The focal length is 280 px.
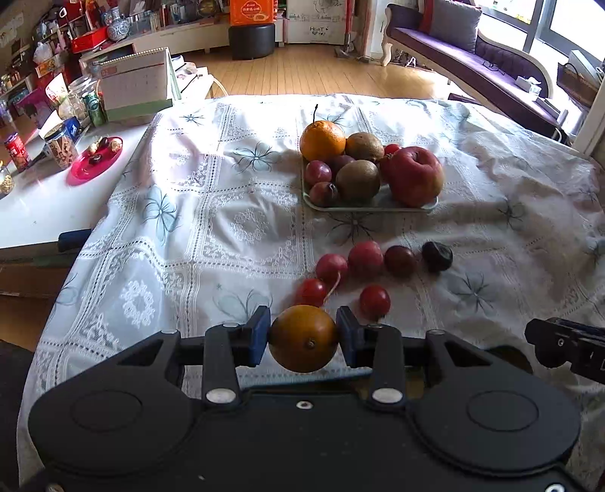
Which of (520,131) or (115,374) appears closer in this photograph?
(115,374)

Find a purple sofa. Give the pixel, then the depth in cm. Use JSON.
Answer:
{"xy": [459, 53], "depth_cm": 126.4}

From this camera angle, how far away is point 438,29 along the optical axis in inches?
56.43

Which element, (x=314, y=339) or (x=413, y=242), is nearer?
(x=314, y=339)

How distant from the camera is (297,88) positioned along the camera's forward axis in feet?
5.11

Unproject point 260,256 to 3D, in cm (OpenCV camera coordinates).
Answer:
(-5.4, 1.2, 33.7)

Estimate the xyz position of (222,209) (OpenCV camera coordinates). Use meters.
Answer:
(-0.108, -0.048, 0.352)

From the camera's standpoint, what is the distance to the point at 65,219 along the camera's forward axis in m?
0.50

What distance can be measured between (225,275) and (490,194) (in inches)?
16.02

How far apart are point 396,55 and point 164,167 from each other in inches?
96.85

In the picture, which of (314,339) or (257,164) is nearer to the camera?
(314,339)

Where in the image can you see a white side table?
(34, 204)

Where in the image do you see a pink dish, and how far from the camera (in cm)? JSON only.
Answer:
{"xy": [96, 161], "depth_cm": 60.6}

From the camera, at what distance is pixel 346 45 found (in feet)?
6.66

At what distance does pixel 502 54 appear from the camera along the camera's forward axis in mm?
1201

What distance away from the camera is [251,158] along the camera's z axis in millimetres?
401

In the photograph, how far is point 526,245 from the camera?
13.31 inches

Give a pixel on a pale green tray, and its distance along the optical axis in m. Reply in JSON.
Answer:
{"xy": [378, 204], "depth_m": 0.364}

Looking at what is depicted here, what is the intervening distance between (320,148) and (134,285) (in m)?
0.29

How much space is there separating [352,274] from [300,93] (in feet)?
4.97

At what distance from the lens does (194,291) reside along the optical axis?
280mm

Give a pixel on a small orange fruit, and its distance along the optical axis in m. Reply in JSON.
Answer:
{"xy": [303, 339], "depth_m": 0.125}

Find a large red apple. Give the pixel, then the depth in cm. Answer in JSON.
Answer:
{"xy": [414, 176], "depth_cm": 31.8}
